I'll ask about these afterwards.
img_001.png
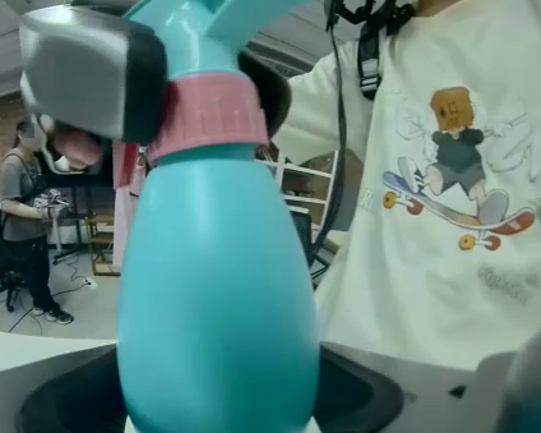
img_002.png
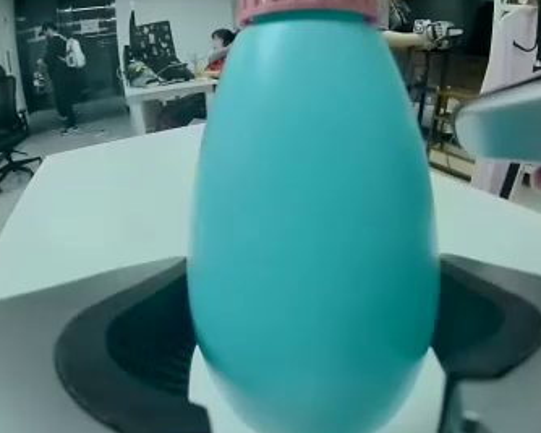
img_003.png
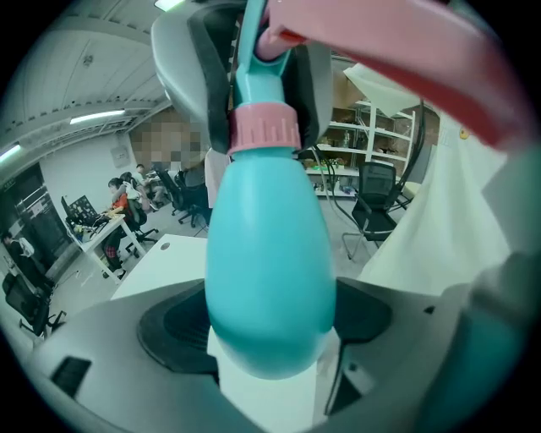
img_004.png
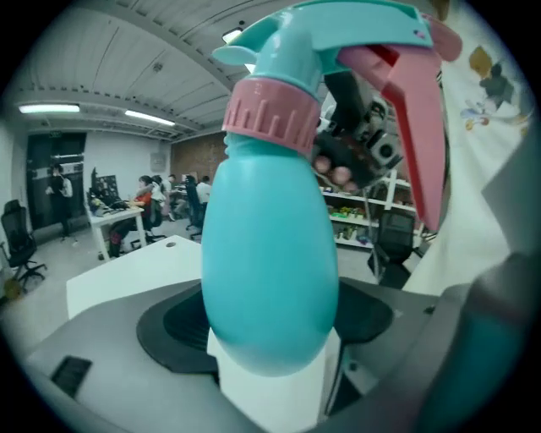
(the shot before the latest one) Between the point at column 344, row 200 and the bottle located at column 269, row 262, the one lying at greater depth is the point at column 344, row 200.
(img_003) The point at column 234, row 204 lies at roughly 61 millimetres from the camera.
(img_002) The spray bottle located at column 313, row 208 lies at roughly 61 millimetres from the camera.
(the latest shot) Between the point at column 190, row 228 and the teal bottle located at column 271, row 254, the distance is 3408 millimetres.
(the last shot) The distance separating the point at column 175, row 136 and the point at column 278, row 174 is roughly 6125 millimetres.
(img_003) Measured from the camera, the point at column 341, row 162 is 2294 millimetres away.
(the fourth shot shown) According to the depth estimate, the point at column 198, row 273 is 410 millimetres from the camera.
